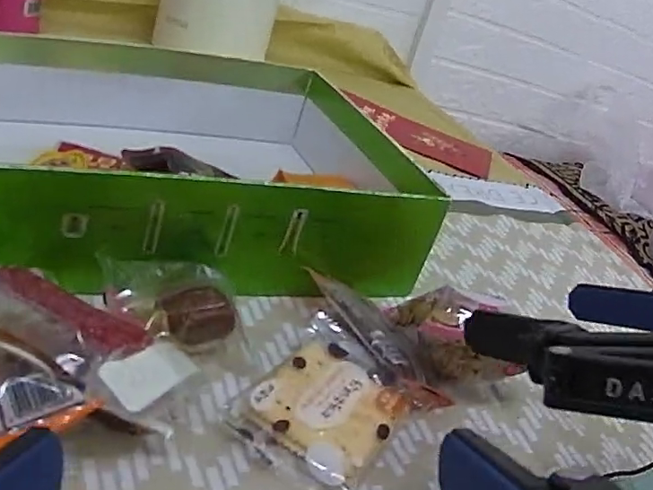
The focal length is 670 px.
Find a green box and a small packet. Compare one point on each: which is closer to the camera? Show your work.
Green box: pixel (14, 97), depth ~ 44.9 cm
Small packet: pixel (328, 408), depth ~ 28.3 cm
Depths: 28.3 < 44.9
Answer: small packet
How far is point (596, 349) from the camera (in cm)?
20.0
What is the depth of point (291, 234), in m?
0.341
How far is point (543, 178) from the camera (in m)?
0.937
